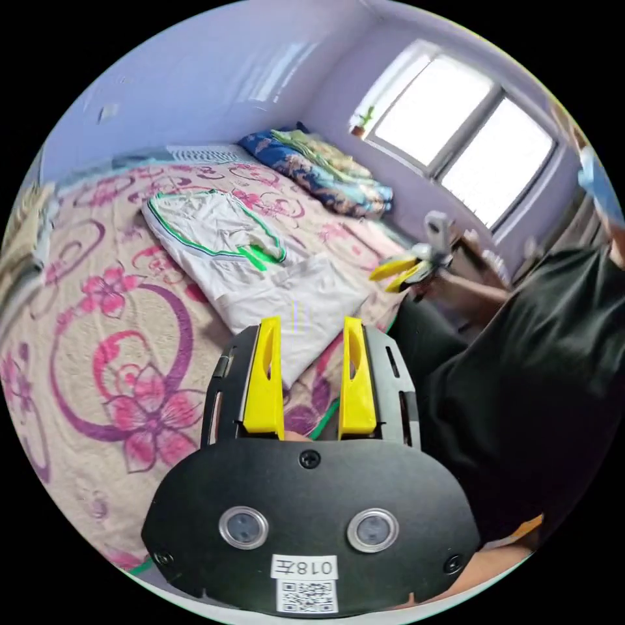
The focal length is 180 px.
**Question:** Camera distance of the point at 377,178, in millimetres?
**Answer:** 1331 mm

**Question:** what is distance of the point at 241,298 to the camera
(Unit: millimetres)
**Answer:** 333 mm

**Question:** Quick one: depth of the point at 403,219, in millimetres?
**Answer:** 1406 mm

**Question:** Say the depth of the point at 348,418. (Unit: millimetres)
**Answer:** 65 mm

